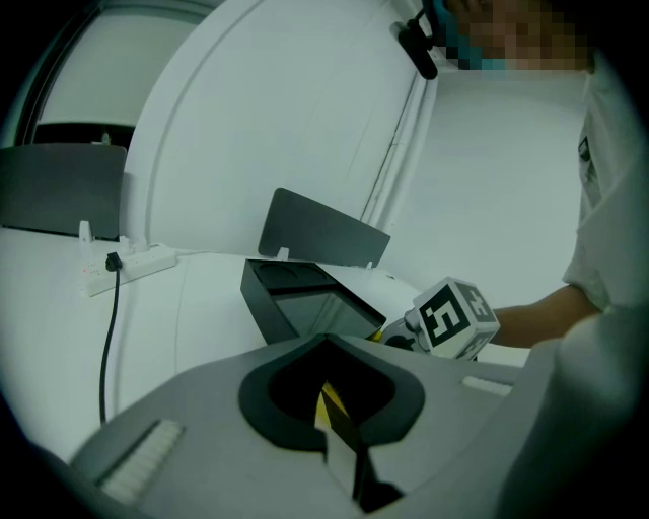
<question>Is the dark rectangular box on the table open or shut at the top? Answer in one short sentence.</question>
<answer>The box is open at the top.</answer>
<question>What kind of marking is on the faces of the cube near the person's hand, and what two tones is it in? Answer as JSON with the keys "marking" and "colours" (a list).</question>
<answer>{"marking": "square fiducial marker", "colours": ["black", "white"]}</answer>
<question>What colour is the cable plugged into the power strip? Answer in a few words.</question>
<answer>Black</answer>
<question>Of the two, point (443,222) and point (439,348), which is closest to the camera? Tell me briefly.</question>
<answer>Closer: point (439,348)</answer>
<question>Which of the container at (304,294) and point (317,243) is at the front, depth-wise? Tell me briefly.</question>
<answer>The container at (304,294).</answer>
